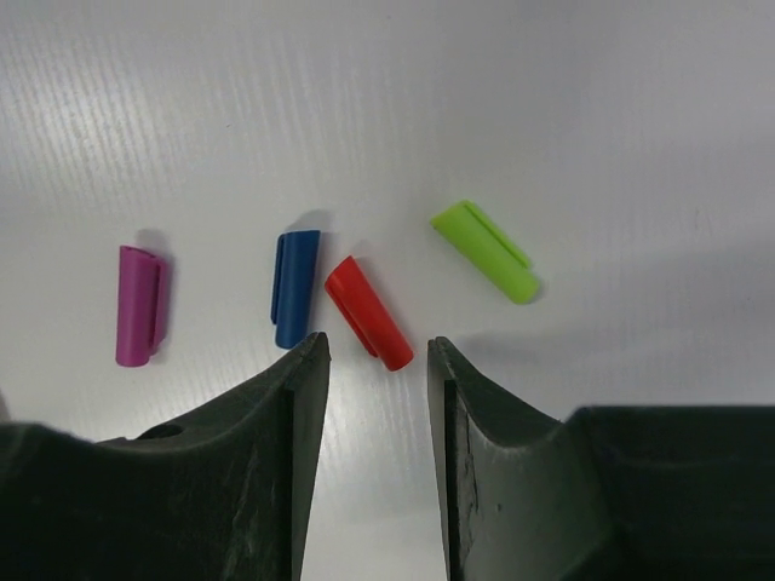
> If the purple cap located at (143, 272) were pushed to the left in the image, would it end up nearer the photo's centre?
No.
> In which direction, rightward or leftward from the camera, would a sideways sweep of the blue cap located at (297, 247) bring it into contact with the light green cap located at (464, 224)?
Rightward.
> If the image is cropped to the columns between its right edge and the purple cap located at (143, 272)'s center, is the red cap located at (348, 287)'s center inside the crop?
Yes.
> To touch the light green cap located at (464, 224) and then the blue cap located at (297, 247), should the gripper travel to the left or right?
Left.
